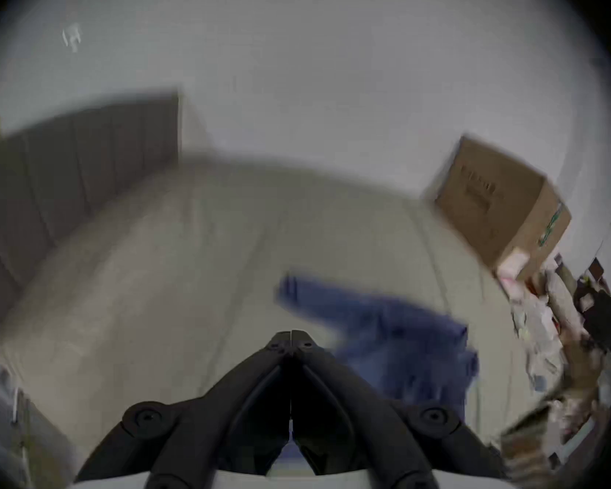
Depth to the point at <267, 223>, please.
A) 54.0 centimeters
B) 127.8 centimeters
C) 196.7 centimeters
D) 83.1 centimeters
A

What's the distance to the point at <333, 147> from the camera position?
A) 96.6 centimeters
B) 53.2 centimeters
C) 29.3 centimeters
A

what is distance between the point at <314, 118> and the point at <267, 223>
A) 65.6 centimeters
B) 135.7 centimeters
A

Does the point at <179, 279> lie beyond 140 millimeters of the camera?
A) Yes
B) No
A

